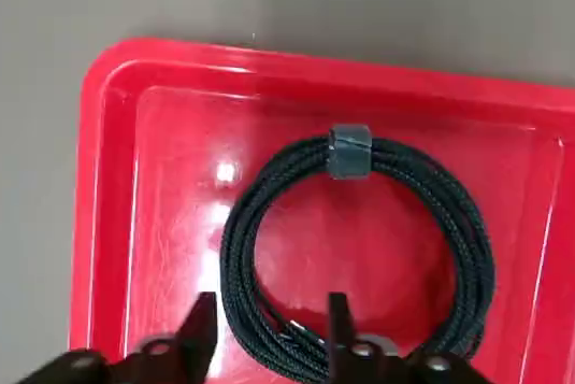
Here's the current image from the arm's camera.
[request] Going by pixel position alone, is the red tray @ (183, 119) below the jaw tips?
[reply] No.
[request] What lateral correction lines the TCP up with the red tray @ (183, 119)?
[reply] Lining my fingers up with the red tray takes a sideways move of 6.7 centimetres left.
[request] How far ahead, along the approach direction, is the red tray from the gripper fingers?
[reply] Projected onto the approach axis, the distance from the fingertips to the red tray comes to 12.3 centimetres.
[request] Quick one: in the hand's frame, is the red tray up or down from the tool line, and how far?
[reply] The tool-frame vertical offset from the gripper line to the red tray comes out to 7.2 centimetres up.
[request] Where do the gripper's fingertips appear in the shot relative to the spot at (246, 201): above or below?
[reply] The gripper's fingertips appear below the spot at (246, 201) in the shot.
